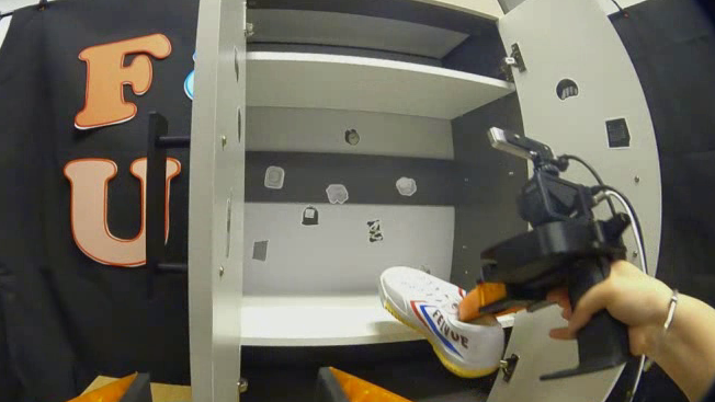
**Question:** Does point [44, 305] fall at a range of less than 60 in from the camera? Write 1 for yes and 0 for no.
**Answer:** 1

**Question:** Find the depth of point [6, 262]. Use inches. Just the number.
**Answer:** 23.9

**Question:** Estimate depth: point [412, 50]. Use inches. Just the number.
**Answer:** 34.3

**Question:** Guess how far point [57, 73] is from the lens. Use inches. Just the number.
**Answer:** 29.4

